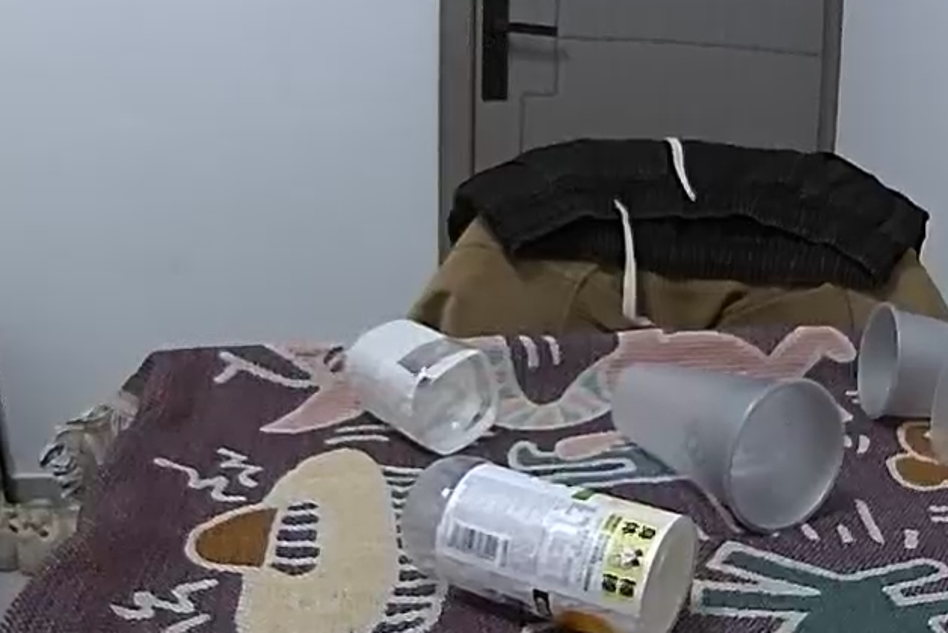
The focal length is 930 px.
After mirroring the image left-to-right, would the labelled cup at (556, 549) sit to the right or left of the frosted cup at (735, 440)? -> Right.
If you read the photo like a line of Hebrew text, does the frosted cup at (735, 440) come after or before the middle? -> Before.
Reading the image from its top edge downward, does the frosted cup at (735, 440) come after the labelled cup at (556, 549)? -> No.
